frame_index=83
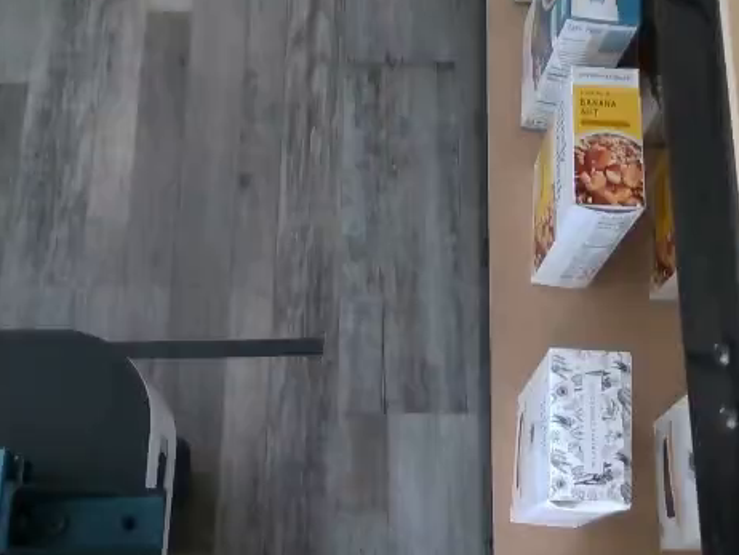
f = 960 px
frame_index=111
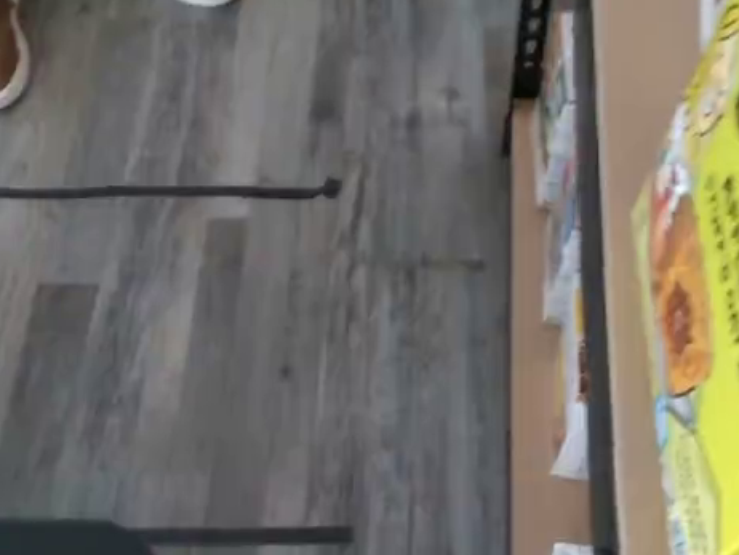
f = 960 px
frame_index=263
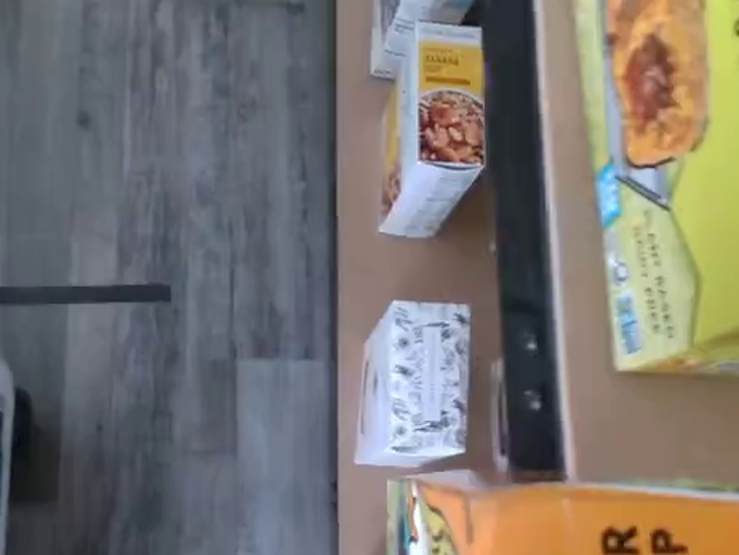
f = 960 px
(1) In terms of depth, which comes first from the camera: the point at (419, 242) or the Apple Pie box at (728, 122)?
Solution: Comparing how far the point at (419, 242) and the Apple Pie box at (728, 122) are from the camera, the nearer is the Apple Pie box at (728, 122).
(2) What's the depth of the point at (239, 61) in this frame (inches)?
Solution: The point at (239, 61) has a depth from the camera of 43.7 in.
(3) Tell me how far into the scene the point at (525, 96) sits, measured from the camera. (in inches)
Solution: The distance between the lens and the point at (525, 96) is 14.1 in.
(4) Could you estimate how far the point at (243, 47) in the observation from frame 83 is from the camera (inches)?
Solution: In camera coordinates, the point at (243, 47) in the observation from frame 83 has a depth of 45.6 in.
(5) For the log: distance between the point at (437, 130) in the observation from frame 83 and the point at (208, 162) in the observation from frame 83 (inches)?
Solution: Taking depth into account, the point at (437, 130) in the observation from frame 83 and the point at (208, 162) in the observation from frame 83 are 10.5 in apart.
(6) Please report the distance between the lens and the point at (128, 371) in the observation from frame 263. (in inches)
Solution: From where the picture was taken, the point at (128, 371) in the observation from frame 263 is about 39.2 in away.
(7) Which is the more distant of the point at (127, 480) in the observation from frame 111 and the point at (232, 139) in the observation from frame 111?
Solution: Out of the point at (127, 480) in the observation from frame 111 and the point at (232, 139) in the observation from frame 111, the one further from the camera is the point at (232, 139) in the observation from frame 111.
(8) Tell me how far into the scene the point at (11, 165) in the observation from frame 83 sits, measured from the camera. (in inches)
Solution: The point at (11, 165) in the observation from frame 83 lies at roughly 43.7 in from the camera.
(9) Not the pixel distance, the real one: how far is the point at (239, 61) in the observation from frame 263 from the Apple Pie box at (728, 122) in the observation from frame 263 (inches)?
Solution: The Euclidean distance from the point at (239, 61) in the observation from frame 263 to the Apple Pie box at (728, 122) in the observation from frame 263 measures 36.4 in.
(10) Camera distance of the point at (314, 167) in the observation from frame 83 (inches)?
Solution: The point at (314, 167) in the observation from frame 83 lies at roughly 43.4 in from the camera.
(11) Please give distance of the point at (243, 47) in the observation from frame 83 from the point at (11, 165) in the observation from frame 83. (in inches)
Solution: The 3D distance between the point at (243, 47) in the observation from frame 83 and the point at (11, 165) in the observation from frame 83 comes to 11.8 in.
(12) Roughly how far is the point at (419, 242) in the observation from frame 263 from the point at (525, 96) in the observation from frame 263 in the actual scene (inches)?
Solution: Straight-line distance, the point at (419, 242) in the observation from frame 263 to the point at (525, 96) in the observation from frame 263: 25.6 in.
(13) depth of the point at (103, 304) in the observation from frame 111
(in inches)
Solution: Looking through the camera, the point at (103, 304) in the observation from frame 111 is about 49.3 in away.
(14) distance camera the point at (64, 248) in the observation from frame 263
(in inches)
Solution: Measured from the camera, the point at (64, 248) in the observation from frame 263 is 40.3 in away.
